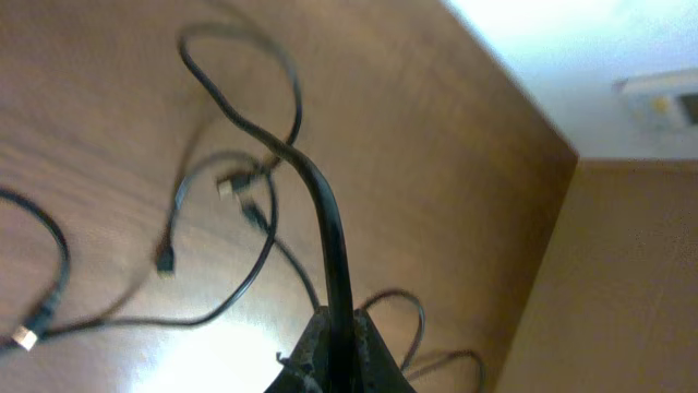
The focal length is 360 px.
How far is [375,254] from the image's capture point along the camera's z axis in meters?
0.48

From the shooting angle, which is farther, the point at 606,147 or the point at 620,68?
the point at 606,147

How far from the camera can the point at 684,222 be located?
565 millimetres

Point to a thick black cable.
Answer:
(329,223)

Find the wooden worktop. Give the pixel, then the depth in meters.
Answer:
(99, 131), 0.302 meters

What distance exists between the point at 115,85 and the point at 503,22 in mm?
483

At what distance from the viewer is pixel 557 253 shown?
688mm

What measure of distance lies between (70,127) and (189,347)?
9.25 inches

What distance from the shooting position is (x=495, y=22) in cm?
49.7

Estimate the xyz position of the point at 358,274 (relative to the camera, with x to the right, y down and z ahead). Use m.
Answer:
(0.017, 0.104, 0.470)

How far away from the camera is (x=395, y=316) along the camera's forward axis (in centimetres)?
51.7

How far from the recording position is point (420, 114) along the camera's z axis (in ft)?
1.64

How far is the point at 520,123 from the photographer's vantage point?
63.2 centimetres

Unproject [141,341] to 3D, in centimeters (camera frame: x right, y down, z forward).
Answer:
(-19.7, 14.0, 33.8)

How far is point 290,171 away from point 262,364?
0.738 ft

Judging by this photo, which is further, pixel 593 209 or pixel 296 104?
pixel 593 209

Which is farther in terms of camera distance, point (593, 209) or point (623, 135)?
point (593, 209)

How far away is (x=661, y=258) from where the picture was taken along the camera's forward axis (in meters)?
0.57

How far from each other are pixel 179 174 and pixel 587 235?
2.301ft
